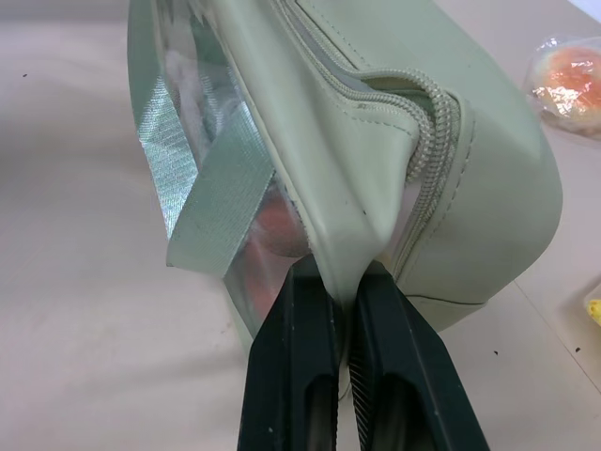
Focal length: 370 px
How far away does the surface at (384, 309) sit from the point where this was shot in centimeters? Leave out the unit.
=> 6.8
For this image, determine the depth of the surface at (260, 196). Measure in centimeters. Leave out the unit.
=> 11.8
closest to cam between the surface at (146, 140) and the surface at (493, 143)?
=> surface at (493, 143)
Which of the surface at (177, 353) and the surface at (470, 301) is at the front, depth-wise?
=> surface at (470, 301)
